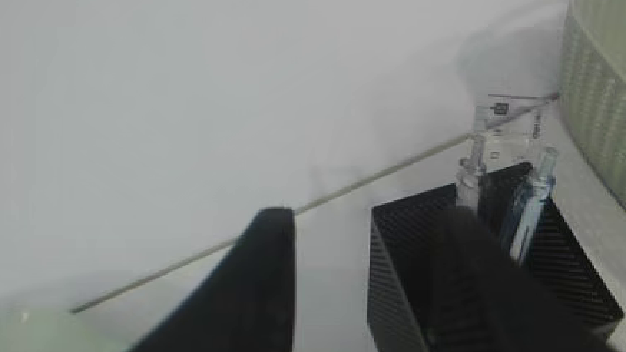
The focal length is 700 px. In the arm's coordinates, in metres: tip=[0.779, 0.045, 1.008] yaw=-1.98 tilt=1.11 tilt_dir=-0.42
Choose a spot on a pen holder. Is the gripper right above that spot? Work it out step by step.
Pen holder: pixel (407, 324)
Spot straight below the gripper: below the picture
Error right in the picture ≈ 0.022 m
Error up in the picture ≈ 0.052 m
Picture right, in the arm's axes = (cos(yaw), sin(yaw)) = (cos(-1.98), sin(-1.98)) = (-0.398, -0.917)
Picture up, in the arm's axes = (-sin(yaw), cos(yaw)) = (0.917, -0.398)
Move = error right × picture right + error up × picture up = 0.022 × (-0.398, -0.917) + 0.052 × (0.917, -0.398) = (0.039, -0.041) m
Goal = tip + move = (0.779, 0.045) + (0.039, -0.041) = (0.818, 0.004) m
Length of the move = √(0.039² + (-0.041)²) = 0.057 m
Lined up (within 0.02 m)? 0.057 ≥ 0.02, so no
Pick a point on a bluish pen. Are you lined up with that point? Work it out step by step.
Bluish pen: pixel (529, 196)
Spot straight below the gripper: below the picture
Error right in the picture ≈ 0.070 m
Error up in the picture ≈ 0.093 m
Picture right, in the arm's axes = (cos(yaw), sin(yaw)) = (cos(-1.98), sin(-1.98)) = (-0.398, -0.917)
Picture up, in the arm's axes = (-sin(yaw), cos(yaw)) = (0.917, -0.398)
Move = error right × picture right + error up × picture up = 0.070 × (-0.398, -0.917) + 0.093 × (0.917, -0.398) = (0.057, -0.101) m
Goal = tip + move = (0.779, 0.045) + (0.057, -0.101) = (0.836, -0.056) m
Length of the move = √(0.057² + (-0.101)²) = 0.116 m
Lined up (within 0.02 m)? 0.116 ≥ 0.02, so no
